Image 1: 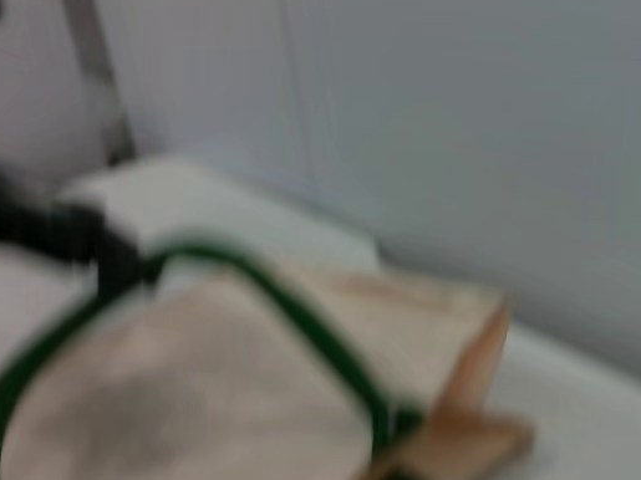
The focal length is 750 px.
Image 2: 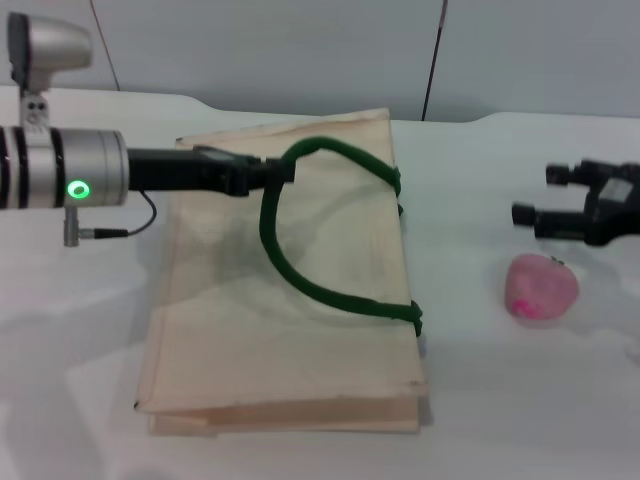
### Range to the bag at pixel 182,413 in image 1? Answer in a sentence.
Looking through the camera, the bag at pixel 182,413 in image 1 is about 0.420 metres away.

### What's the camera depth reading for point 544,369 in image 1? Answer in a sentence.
Seen from the camera, point 544,369 in image 1 lies at a depth of 0.425 metres.

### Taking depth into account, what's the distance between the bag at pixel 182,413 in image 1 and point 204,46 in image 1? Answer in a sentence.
Measured in 3D, the distance from the bag at pixel 182,413 in image 1 to point 204,46 in image 1 is 0.396 metres.

